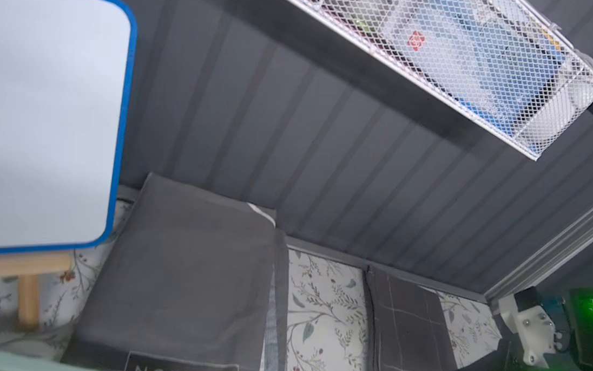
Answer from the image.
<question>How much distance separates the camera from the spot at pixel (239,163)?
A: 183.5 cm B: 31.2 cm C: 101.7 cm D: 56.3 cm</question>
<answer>D</answer>
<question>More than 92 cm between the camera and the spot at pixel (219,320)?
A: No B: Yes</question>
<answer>A</answer>
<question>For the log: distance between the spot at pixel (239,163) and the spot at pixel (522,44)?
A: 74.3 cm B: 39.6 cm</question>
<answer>B</answer>
